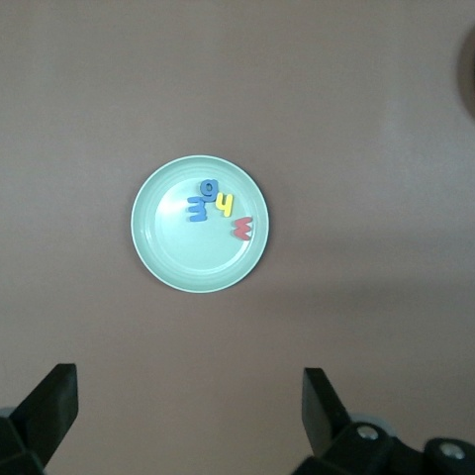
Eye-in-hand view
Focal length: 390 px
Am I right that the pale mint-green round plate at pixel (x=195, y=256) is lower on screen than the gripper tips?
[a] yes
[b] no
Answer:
b
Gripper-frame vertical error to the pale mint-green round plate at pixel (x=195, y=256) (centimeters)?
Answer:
0.3 cm up.
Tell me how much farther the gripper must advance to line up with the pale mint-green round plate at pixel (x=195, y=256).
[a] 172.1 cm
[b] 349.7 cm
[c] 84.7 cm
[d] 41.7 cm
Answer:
d
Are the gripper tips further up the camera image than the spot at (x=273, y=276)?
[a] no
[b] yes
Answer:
a
